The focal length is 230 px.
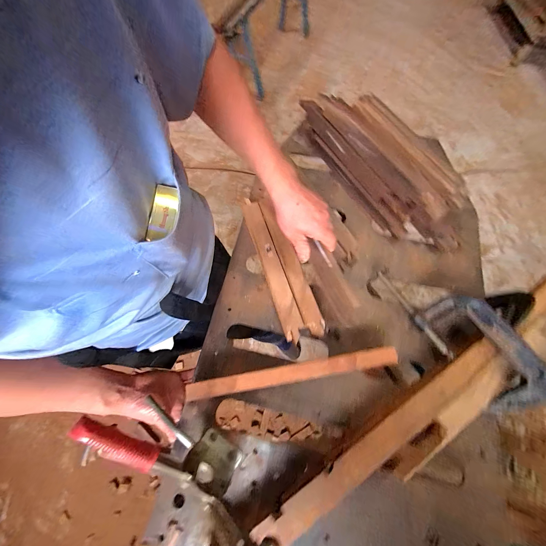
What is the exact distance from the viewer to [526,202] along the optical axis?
1.41m

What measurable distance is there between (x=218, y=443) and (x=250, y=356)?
0.14m

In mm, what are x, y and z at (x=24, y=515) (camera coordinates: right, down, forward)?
(-1076, 1052, 998)

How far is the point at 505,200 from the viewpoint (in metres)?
1.45

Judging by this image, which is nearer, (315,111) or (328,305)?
(328,305)

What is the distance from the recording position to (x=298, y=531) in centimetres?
31.2

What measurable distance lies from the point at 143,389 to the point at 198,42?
513mm

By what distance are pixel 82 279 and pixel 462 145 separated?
2254 mm

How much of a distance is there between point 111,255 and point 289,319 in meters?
0.29

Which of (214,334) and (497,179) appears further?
(497,179)

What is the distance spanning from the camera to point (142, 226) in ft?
0.64

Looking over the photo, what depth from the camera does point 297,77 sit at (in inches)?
75.39

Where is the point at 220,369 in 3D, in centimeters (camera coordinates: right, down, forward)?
(-9.5, 17.3, 41.3)

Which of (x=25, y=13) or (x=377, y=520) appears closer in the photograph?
(x=25, y=13)

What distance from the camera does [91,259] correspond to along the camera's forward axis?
17.6cm

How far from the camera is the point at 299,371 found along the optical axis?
1.230ft

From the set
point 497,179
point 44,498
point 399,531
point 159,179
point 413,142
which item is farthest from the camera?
point 497,179

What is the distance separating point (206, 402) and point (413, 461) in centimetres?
33.3

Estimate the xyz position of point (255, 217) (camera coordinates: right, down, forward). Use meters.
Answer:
(-0.037, -0.119, 0.489)

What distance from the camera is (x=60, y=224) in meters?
0.15

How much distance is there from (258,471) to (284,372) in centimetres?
16.2

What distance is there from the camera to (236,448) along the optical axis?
1.224 feet

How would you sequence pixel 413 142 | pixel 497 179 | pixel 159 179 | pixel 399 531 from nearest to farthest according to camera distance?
pixel 159 179 → pixel 399 531 → pixel 413 142 → pixel 497 179
